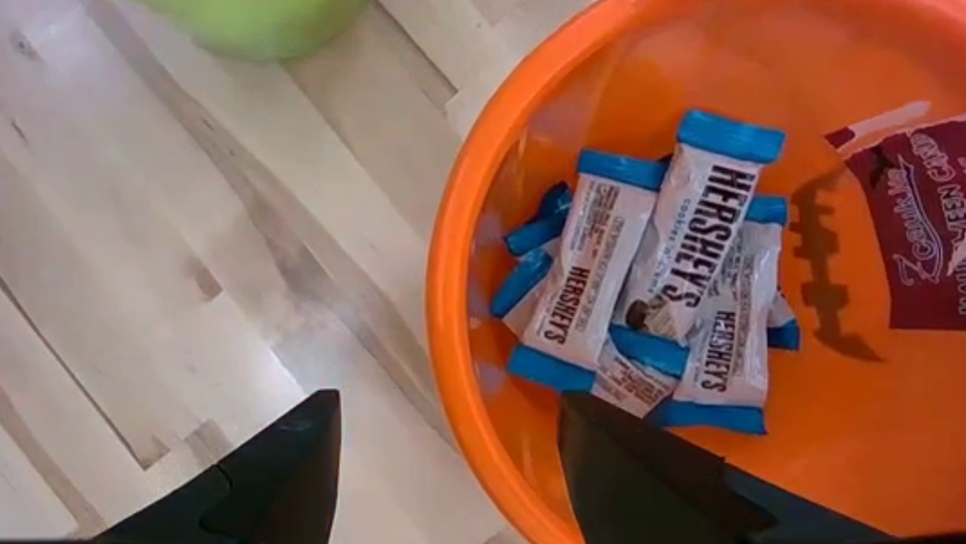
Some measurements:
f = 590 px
find the forward offset of the orange bucket seen at (900,416) from the fingertips along the approach axis
2.5 inches or so.
What left-right shift would put the TCP in line with the orange bucket seen at (900,416)?
Roughly 5.6 inches right for the orange bucket seen at (900,416).
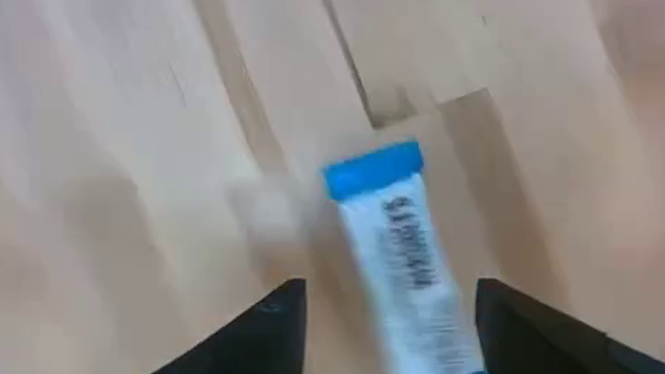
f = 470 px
find the forward offset of the blue-and-white bar seen at (402,285) from the fingertips along the approach axis
1.6 inches or so.
